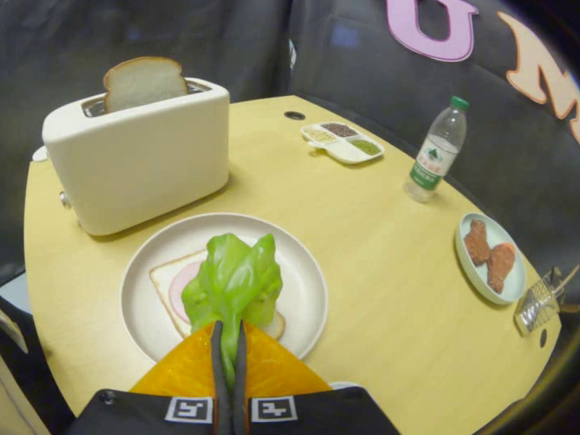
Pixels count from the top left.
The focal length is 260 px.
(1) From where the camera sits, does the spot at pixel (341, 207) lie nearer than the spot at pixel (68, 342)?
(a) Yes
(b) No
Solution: b
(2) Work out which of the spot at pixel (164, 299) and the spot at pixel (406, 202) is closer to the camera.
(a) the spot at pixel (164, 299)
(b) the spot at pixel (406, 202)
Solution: a
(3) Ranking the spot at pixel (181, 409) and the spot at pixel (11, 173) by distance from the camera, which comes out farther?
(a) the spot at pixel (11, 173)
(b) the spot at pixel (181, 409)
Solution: a
